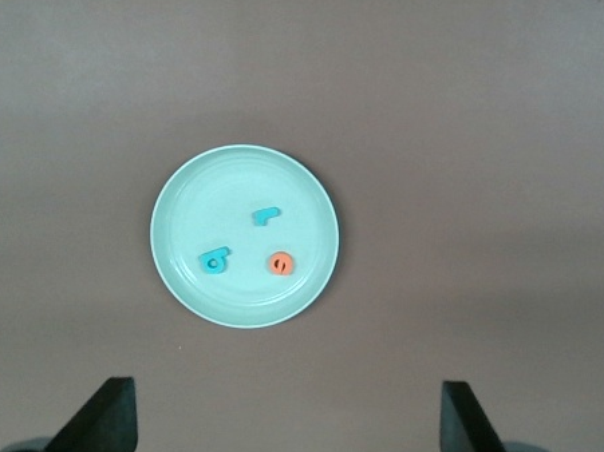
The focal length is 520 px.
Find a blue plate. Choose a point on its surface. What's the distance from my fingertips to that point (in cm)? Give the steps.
Where the fingertips would meet: pixel (293, 392), depth ≈ 16.4 cm
Blue plate: pixel (241, 207), depth ≈ 56.3 cm
Forward = object depth − fingertip depth = 56.3 − 16.4 = 39.9 cm
Right of the fingertips ≈ -8.2 cm
Down from the fingertips ≈ -5.5 cm
Straight-line distance = √(forward² + right² + down²) = √(39.9² + (-8.2)² + (-5.5)²) = 41.1 cm
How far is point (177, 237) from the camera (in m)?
0.562
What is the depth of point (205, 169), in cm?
54.8
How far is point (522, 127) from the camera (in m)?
0.550
